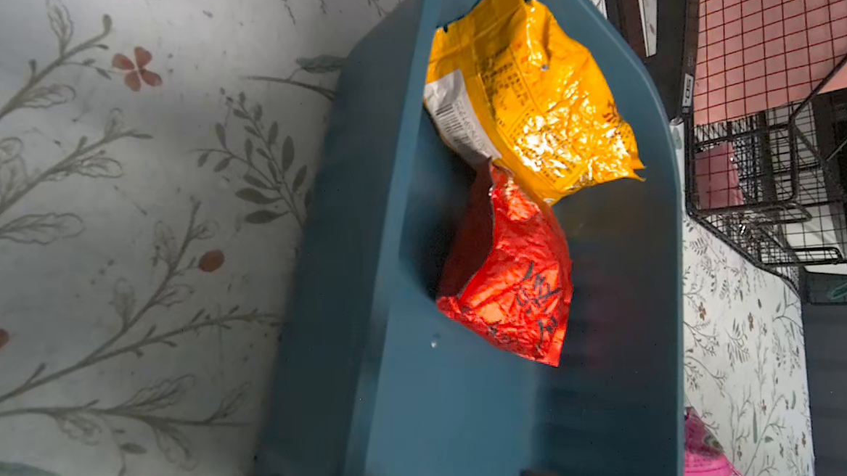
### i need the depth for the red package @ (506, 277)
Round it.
0.18 meters.

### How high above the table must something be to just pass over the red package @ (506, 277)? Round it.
0.04 meters.

